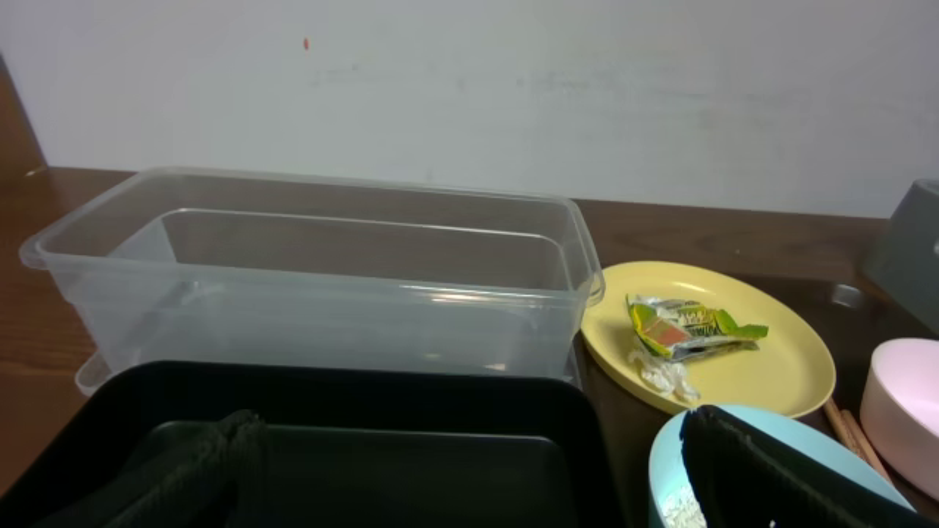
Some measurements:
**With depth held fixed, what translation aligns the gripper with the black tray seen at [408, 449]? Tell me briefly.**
Roughly 3.7 centimetres to the left and 14.6 centimetres down.

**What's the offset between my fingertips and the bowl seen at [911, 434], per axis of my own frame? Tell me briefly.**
24.6 centimetres to the right, 12.9 centimetres down and 12.5 centimetres forward to get there.

